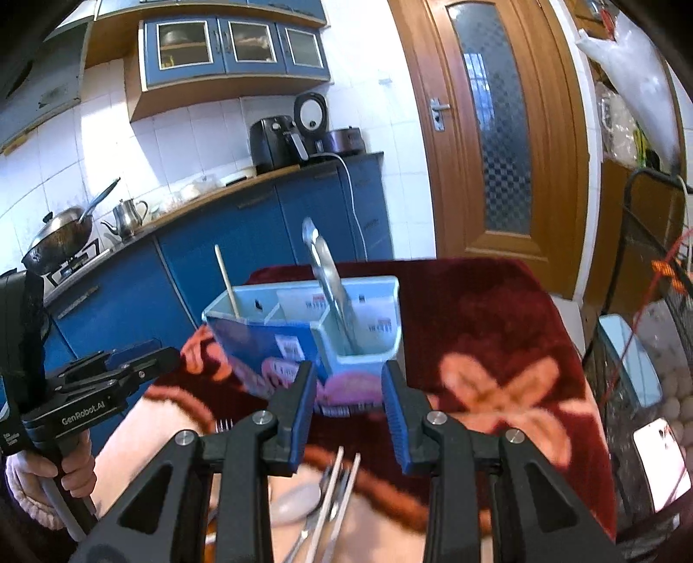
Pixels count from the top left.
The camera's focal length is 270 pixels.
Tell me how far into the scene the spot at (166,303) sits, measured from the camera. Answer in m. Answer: 0.638 m
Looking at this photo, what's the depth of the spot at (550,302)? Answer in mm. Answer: 296 mm
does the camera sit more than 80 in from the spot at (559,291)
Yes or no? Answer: no
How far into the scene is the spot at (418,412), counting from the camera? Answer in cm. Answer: 8.4 cm
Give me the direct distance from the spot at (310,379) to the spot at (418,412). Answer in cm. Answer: 4.5 cm
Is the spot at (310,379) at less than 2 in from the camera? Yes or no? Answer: no
